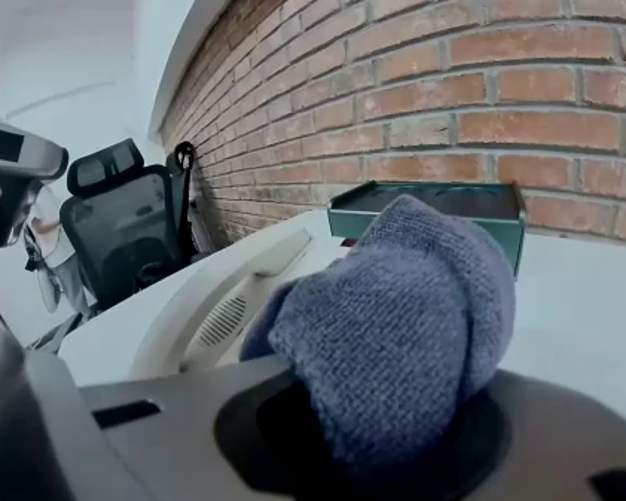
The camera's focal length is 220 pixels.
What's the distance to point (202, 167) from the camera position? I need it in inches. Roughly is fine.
48 in.
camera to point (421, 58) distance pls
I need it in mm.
244 mm.
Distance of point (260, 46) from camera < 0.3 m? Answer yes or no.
No.
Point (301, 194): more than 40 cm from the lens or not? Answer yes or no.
Yes.
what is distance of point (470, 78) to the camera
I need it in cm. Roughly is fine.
21 cm.
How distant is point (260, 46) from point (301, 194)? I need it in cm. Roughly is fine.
44 cm.
